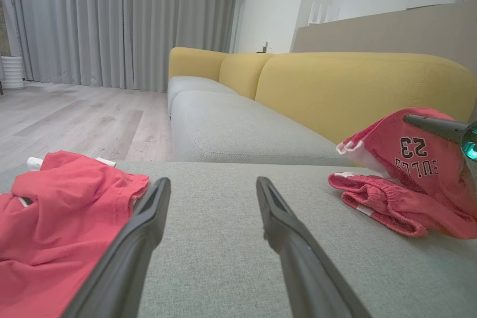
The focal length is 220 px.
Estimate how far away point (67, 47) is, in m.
2.943
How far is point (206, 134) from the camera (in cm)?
67.0
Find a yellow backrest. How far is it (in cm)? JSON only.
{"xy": [335, 91], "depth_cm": 85.7}
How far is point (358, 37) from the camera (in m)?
1.109
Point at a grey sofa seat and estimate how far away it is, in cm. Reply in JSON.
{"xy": [227, 129], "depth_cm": 70.1}
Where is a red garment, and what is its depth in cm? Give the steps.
Location: (416, 158)
Edge pixels: (379, 120), (421, 235)
Span in the image = √((421 − 379)² + (235 − 120)²) = 122 px
True span ≈ 16.0 cm
Depth = focal length × true span / span in the image = 220 × 16.0 / 122 = 28.9 cm
